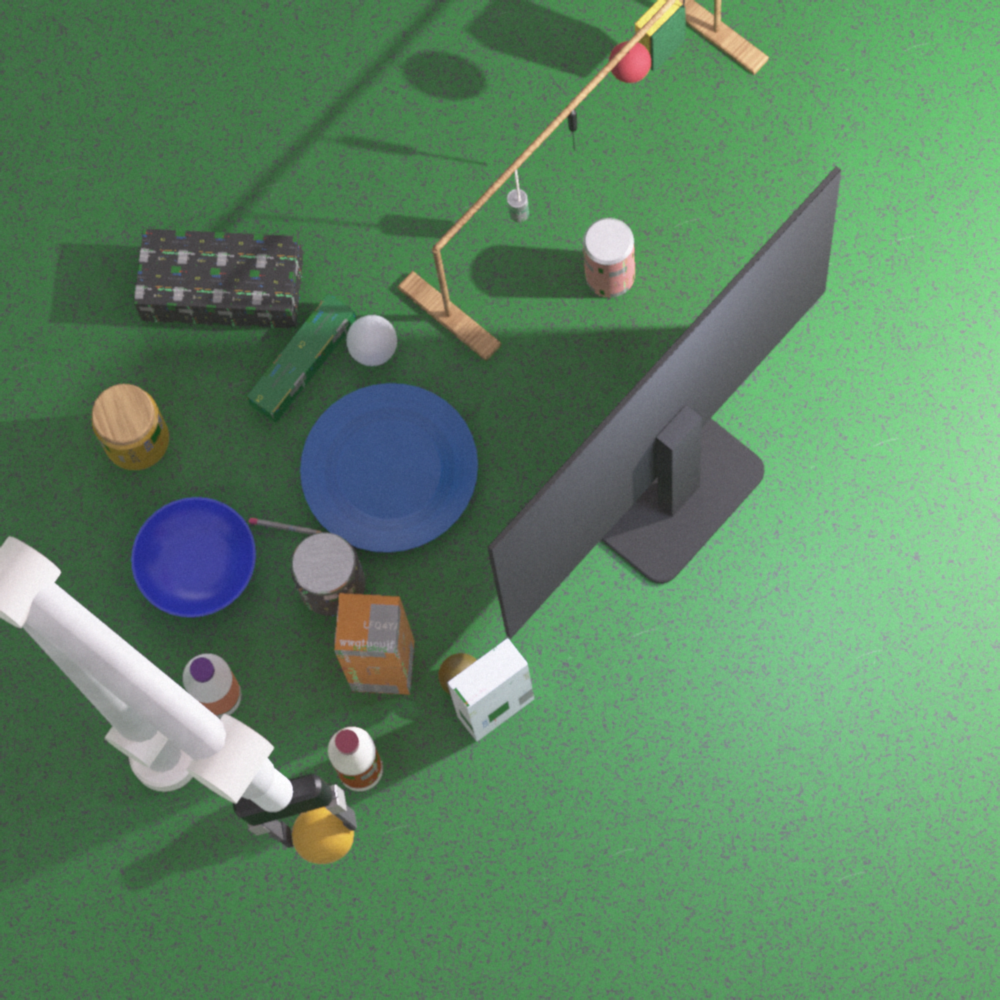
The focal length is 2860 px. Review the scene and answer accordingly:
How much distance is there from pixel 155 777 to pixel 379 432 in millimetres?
545

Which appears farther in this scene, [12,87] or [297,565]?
[12,87]

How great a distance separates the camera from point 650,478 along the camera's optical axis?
3.594m

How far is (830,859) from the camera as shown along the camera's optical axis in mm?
3578

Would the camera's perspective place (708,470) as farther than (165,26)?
No

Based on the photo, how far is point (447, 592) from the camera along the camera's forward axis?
3.714 m

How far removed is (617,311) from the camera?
382.1cm

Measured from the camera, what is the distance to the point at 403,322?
3.834m

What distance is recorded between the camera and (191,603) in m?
3.718

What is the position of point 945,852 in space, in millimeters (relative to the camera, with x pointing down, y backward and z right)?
(441, -3572, 557)

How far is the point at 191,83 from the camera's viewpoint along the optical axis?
3.962m

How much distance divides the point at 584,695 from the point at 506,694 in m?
0.150

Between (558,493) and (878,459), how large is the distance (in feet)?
2.075

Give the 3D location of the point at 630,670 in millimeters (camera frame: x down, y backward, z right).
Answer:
(219, -3668, 168)

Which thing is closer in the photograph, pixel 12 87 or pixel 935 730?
pixel 935 730

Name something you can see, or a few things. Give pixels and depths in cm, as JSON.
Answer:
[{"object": "jar", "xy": [130, 427], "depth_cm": 369.3}, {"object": "bottle", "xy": [212, 684], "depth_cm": 357.5}]

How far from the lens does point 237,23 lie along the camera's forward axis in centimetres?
398.7

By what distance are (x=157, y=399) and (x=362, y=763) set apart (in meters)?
0.616
